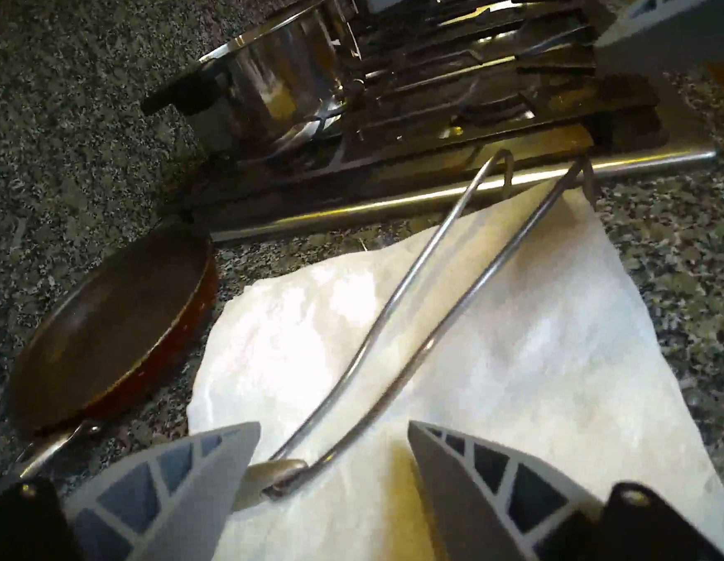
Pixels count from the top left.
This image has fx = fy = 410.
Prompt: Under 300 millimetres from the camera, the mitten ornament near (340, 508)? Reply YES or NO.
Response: No mitten ornament in view

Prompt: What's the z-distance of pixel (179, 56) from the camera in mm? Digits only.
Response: 565

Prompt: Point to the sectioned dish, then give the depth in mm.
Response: Not in view

